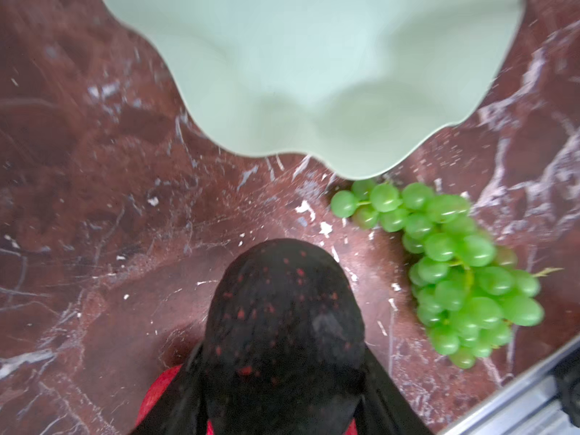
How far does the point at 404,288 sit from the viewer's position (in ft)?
0.715

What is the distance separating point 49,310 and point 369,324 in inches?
9.32

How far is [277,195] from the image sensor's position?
0.185 m

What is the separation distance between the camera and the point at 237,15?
16.3cm

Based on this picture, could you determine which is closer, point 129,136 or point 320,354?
point 320,354

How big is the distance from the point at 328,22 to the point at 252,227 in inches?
5.93

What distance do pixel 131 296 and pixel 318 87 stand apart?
0.193 meters

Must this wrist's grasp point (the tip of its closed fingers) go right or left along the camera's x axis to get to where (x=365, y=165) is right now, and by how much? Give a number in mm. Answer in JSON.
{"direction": "right", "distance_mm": 45}

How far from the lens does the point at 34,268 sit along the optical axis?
15.3cm

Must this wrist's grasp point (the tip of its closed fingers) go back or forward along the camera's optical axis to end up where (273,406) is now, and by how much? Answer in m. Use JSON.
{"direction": "back", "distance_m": 0.027}

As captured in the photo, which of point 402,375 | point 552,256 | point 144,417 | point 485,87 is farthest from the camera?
point 552,256

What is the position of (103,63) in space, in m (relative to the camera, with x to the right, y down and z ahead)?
(-0.119, -0.092, 0.152)

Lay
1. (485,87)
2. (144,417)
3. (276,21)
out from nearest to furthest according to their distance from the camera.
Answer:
(144,417) < (485,87) < (276,21)

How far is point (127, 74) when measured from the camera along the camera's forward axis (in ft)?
0.511

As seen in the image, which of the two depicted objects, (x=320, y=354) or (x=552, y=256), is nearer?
(x=320, y=354)

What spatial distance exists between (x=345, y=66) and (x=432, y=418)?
30.4 centimetres

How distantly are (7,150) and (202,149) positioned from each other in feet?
0.377

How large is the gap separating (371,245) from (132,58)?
215mm

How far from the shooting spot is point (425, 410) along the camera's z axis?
234 millimetres

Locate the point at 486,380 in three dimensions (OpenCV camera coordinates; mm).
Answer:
(195, 151, 248)

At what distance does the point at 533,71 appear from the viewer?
9.11 inches

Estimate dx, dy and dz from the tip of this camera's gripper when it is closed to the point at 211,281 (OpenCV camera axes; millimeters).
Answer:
(-54, -6, 85)

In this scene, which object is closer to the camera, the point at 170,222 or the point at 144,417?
the point at 144,417

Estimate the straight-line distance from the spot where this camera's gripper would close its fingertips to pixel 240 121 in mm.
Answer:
107

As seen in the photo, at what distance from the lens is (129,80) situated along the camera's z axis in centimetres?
15.6

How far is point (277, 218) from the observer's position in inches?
7.35

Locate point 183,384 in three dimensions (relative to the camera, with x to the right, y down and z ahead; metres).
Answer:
(-0.031, 0.045, 0.070)
